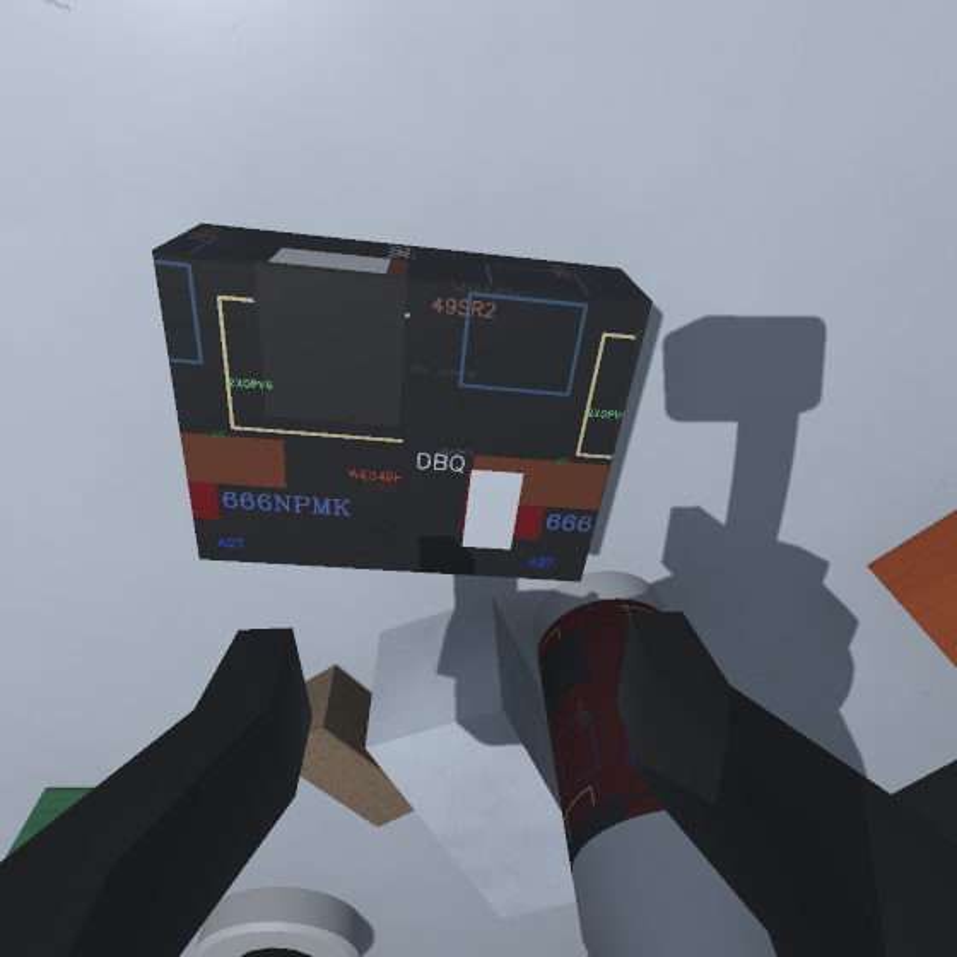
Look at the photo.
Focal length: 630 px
Operator: Horizontal and vertical move so the jaws point at the box at (395, 400)?
Robot: Move 0.6 inches to the left and 0.8 inches up to align with the box at (395, 400).
Operator: Horizontal and vertical move so the jaws point at the bottle?
Robot: Move 1.4 inches to the right and 2.8 inches down to align with the bottle.
Operator: Horizontal and vertical move so the jaws point at the box at (346, 752)?
Robot: Move 1.7 inches to the left and 4.8 inches down to align with the box at (346, 752).
